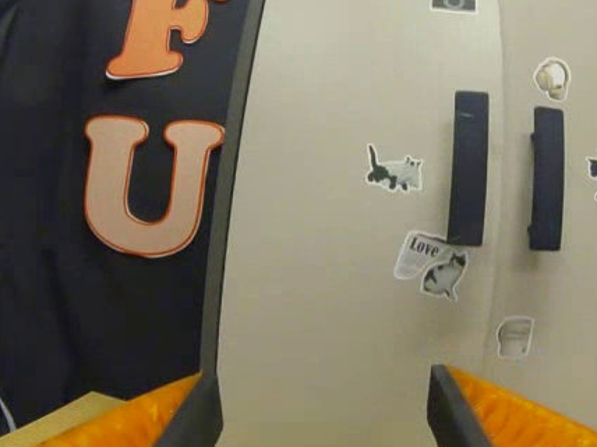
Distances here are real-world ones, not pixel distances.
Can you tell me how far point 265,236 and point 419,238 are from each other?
0.14m

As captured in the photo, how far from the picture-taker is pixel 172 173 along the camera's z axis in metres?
0.89

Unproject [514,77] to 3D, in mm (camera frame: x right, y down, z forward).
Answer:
(210, -158, 376)

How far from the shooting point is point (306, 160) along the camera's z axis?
414 millimetres

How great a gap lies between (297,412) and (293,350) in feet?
0.26

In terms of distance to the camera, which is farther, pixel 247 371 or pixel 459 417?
pixel 247 371

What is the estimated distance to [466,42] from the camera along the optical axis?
15.15 inches

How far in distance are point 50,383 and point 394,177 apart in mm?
1067

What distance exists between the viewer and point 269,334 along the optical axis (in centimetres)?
42.1

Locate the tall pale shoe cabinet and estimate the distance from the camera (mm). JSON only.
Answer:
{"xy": [327, 222], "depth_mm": 410}

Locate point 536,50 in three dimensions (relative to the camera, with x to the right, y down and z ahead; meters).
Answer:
(0.240, -0.193, 0.371)

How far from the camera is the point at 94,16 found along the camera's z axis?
92.2 cm

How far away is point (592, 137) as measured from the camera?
1.186 ft

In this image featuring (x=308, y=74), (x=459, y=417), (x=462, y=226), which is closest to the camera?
(x=459, y=417)

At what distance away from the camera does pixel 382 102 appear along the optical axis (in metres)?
0.40

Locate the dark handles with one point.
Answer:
(467,169)

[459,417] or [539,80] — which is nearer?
[459,417]

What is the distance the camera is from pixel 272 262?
0.42 metres

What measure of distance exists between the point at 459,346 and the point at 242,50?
0.41 metres
